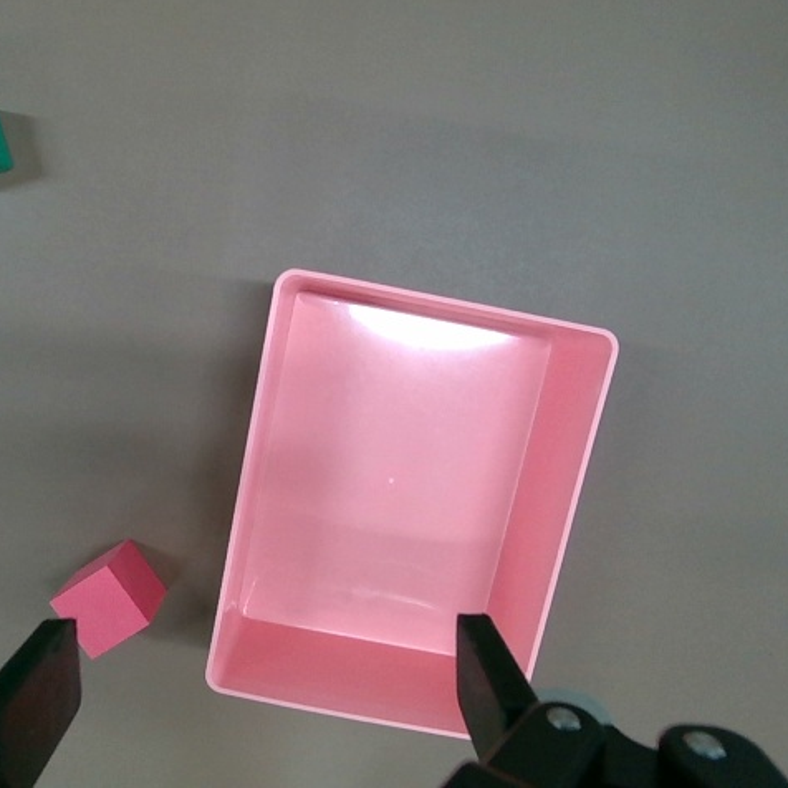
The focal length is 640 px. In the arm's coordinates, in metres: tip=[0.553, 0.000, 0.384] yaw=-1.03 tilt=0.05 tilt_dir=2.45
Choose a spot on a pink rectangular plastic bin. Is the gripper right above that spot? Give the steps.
Pink rectangular plastic bin: pixel (426, 424)
Spot straight below the gripper: (312, 403)
Offset right in the image: about 0.096 m
Offset up in the image: about -0.018 m
Image right, in the arm's axes = (cos(yaw), sin(yaw)) = (cos(-1.03), sin(-1.03)) = (0.515, -0.857)
Image up, in the arm's axes = (-sin(yaw), cos(yaw)) = (0.857, 0.515)
Move = offset right * image right + offset up * image up = 0.096 * (0.515, -0.857) + (-0.018) * (0.857, 0.515) = (0.034, -0.092) m
Target = tip + move = (0.553, 0.000) + (0.034, -0.092) = (0.587, -0.092) m
Length of the move = sqrt(0.034^2 + (-0.092)^2) = 0.098 m
Lined up (within 0.02 m)? 0.098 >= 0.02, so no
